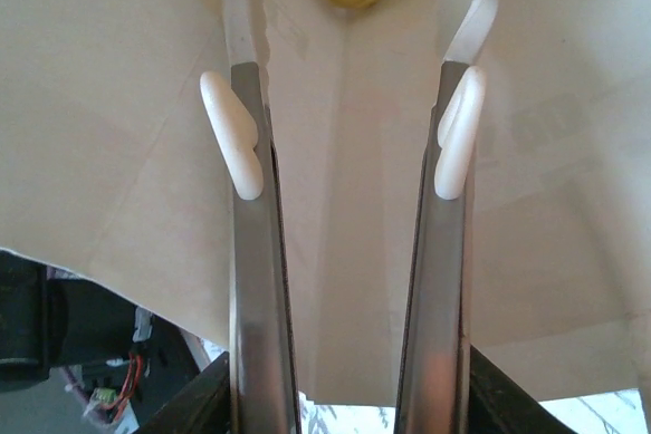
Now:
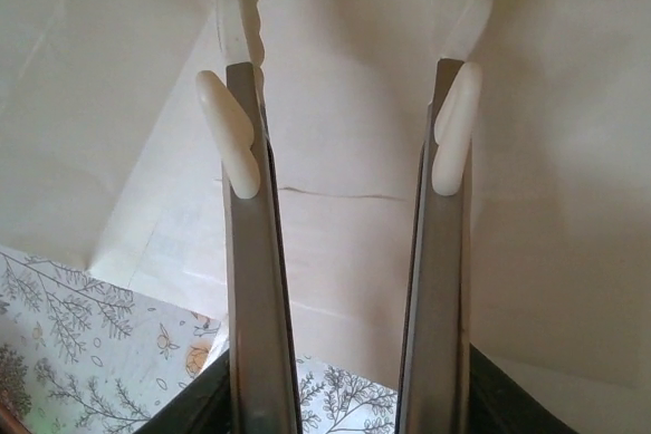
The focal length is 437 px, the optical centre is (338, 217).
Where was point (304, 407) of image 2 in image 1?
hidden
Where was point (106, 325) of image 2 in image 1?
hidden
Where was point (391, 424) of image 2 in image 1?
hidden
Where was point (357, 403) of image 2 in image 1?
hidden
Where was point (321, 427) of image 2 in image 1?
hidden
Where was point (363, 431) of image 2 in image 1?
hidden
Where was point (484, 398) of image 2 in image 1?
on the gripper
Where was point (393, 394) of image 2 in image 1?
hidden
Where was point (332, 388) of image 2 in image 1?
hidden
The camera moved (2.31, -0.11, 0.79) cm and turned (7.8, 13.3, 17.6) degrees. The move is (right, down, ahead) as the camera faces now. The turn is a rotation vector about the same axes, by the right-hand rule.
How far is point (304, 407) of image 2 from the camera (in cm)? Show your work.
Same point in image 1: hidden, so can't triangulate
Estimated depth ≈ 20.6 cm
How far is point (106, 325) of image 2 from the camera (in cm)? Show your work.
Same point in image 1: hidden, so can't triangulate
Estimated depth ≈ 26.7 cm
